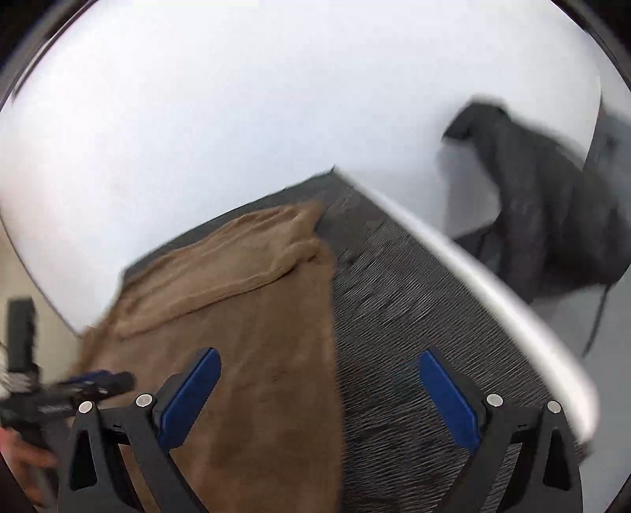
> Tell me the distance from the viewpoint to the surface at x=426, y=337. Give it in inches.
6.4 inches
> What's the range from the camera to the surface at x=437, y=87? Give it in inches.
21.9 inches
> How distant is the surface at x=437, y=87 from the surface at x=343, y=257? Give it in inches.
30.3 inches
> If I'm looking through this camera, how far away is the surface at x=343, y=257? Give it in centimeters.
27.7 centimeters
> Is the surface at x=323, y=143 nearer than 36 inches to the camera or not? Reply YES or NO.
YES
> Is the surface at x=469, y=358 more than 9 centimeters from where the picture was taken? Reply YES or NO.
YES
